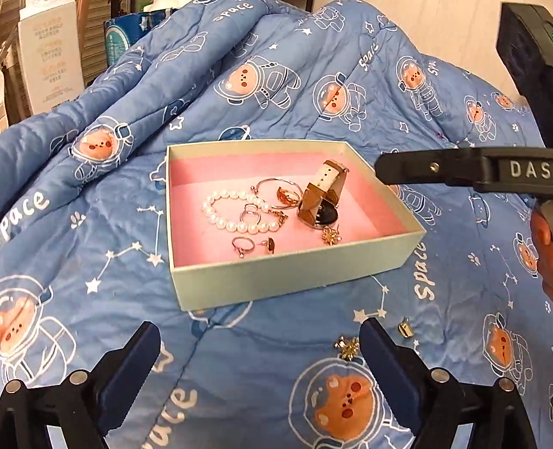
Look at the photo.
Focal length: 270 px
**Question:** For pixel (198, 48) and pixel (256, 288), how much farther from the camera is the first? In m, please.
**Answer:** 0.109

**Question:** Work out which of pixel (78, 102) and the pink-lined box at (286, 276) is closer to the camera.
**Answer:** pink-lined box at (286, 276)

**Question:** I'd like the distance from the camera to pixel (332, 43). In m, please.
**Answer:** 0.328

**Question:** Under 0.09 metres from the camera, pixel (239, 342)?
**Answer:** nope

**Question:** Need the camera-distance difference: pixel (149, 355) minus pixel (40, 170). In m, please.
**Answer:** -0.100

